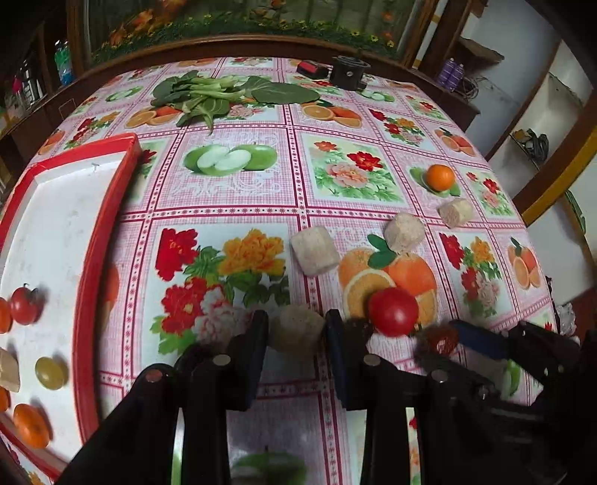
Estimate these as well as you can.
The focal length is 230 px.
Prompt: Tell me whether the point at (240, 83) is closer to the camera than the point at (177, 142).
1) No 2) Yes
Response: 1)

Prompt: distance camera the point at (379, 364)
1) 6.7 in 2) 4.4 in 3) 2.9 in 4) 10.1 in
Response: 3)

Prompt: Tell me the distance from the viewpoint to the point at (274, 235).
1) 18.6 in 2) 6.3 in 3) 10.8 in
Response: 2)

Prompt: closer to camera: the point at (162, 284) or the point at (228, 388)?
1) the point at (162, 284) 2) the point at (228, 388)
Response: 2)

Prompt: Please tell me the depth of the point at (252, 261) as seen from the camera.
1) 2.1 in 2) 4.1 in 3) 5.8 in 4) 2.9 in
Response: 3)

